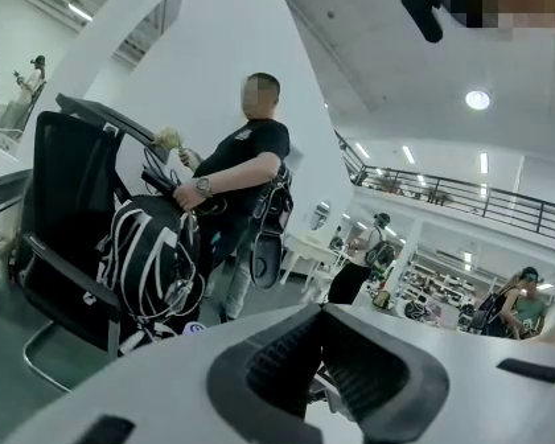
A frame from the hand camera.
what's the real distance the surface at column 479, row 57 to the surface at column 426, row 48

1.24 meters

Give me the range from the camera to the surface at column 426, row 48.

2.73 meters

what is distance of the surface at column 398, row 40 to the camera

3.02 meters

